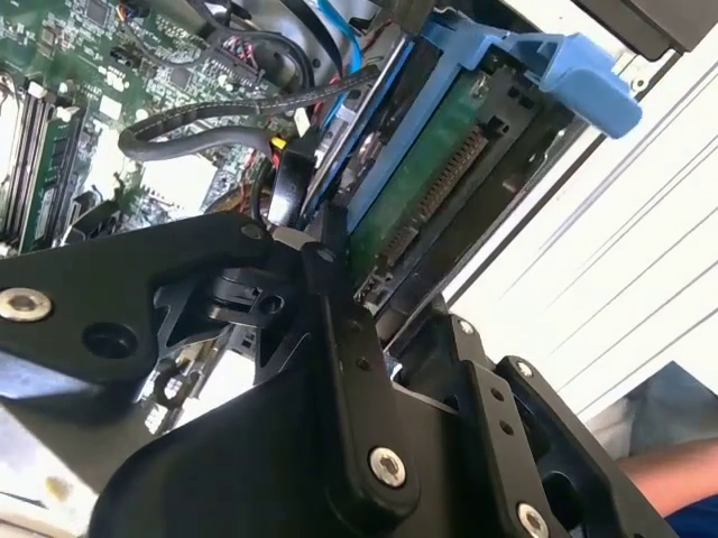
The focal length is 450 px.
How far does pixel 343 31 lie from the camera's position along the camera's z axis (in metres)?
0.184

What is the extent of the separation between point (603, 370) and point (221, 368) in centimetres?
35.4

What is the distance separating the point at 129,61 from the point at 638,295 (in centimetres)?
41.8

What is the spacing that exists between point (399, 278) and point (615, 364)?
35.9cm

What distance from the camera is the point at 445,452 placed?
0.085 metres

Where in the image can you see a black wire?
[214,113]

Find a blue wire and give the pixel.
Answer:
[357,54]

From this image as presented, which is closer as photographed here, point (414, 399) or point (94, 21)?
point (414, 399)

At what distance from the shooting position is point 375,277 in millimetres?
141

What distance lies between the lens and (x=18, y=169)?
32.7 centimetres

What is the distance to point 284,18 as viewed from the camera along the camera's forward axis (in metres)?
0.277

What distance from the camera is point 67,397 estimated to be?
63mm

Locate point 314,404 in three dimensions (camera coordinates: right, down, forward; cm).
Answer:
(-0.8, 2.5, 8.0)

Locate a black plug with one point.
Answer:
[294, 179]

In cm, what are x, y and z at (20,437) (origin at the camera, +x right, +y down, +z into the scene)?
(-4.7, 2.4, 6.1)

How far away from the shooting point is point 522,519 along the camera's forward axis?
0.069 metres

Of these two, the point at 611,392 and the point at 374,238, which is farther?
the point at 611,392

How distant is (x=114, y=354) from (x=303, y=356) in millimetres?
35

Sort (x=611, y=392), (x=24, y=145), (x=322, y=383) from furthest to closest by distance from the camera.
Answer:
1. (x=611, y=392)
2. (x=24, y=145)
3. (x=322, y=383)

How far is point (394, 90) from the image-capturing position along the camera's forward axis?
0.162m
